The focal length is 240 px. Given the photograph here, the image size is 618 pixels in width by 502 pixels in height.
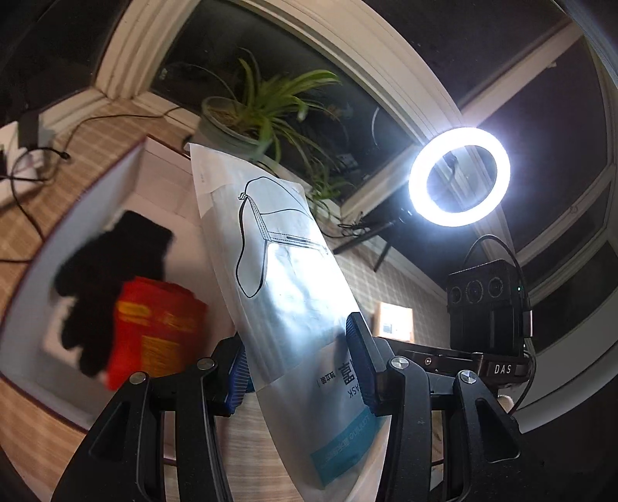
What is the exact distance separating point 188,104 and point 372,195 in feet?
1.739

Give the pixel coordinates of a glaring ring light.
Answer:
(459, 175)

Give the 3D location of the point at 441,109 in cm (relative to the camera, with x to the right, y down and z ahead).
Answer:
(30.7, -32.9, 39.2)

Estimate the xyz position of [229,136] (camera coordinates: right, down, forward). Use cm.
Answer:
(-12.1, -19.5, 33.7)

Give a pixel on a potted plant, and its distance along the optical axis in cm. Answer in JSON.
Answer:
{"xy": [239, 123], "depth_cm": 38.9}

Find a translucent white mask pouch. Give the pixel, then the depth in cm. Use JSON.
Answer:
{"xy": [278, 278], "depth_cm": 11.2}

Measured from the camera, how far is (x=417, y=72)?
1.109 ft

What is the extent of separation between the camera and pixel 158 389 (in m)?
0.062

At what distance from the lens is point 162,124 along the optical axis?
39.2 centimetres

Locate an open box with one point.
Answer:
[50, 246]

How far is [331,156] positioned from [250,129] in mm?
237

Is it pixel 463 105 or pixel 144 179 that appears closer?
pixel 144 179

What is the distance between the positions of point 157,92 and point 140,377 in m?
0.632

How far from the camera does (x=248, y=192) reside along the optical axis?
0.125 metres

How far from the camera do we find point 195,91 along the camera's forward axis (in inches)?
16.24

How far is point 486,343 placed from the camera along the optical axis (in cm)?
14.8

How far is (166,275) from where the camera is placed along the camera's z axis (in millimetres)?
260

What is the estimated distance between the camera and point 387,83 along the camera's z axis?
1.202 ft

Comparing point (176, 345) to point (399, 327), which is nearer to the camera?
point (176, 345)

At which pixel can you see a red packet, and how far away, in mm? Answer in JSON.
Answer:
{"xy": [154, 328], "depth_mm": 173}

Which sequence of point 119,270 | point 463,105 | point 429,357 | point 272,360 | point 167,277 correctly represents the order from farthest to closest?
point 463,105, point 167,277, point 119,270, point 429,357, point 272,360

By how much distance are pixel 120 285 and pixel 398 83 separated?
0.570m
